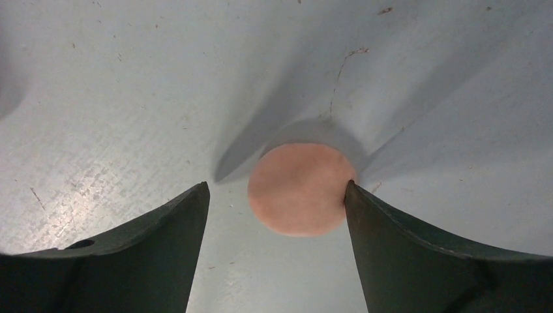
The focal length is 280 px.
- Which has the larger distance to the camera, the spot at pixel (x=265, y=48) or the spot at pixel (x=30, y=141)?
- the spot at pixel (x=30, y=141)
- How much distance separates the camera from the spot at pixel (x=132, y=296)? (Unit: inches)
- roughly 2.8 inches
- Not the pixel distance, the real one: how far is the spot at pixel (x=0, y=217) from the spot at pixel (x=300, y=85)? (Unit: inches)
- roughly 7.9 inches
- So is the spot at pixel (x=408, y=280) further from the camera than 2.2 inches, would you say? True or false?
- true
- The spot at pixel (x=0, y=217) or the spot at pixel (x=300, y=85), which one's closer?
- the spot at pixel (x=300, y=85)
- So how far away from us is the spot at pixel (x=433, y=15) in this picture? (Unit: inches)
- roughly 4.6 inches
